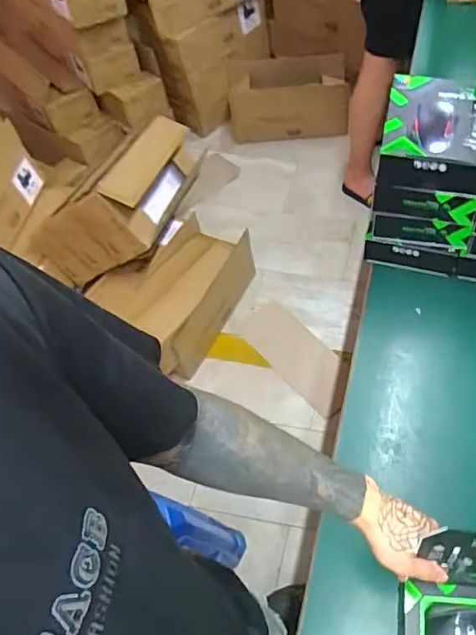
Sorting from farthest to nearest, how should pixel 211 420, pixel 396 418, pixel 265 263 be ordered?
1. pixel 265 263
2. pixel 396 418
3. pixel 211 420

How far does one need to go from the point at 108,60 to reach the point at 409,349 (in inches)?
63.93

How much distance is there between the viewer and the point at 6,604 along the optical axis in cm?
20.3

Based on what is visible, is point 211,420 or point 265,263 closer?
point 211,420

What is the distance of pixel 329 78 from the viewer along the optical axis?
207.9 cm

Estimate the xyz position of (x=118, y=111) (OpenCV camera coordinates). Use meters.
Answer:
(-0.377, -0.700, 2.052)

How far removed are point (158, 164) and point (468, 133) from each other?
1.138 metres

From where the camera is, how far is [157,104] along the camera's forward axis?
2.095m

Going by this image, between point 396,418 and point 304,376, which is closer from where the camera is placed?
point 396,418

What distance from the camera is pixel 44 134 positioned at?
1.955 metres

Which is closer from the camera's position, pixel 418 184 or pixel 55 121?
pixel 418 184

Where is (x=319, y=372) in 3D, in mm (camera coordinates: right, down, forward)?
(278, 188, 1547)

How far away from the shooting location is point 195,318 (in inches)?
65.17

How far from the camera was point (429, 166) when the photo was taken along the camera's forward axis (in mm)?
688

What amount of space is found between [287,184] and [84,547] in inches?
75.71

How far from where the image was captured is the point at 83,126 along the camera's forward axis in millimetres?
2146

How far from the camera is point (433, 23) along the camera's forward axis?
138.5 centimetres

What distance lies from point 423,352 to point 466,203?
22.7cm

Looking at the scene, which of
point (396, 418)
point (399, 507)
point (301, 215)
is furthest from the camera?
point (301, 215)

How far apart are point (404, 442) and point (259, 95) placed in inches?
65.71

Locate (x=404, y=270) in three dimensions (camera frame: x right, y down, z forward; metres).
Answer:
(0.296, -0.072, 0.837)

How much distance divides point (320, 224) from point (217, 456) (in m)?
1.618

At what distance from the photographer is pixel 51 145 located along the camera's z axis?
1.958 m
